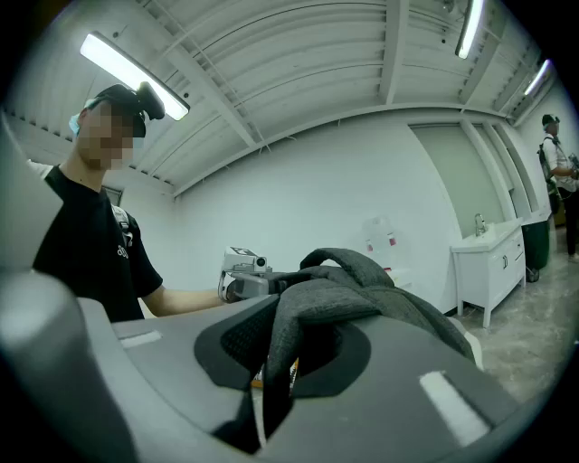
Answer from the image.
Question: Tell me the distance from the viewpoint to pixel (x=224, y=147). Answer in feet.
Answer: 5.8

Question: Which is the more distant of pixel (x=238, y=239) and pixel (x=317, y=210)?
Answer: pixel (x=238, y=239)

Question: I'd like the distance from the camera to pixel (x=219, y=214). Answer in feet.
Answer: 6.3

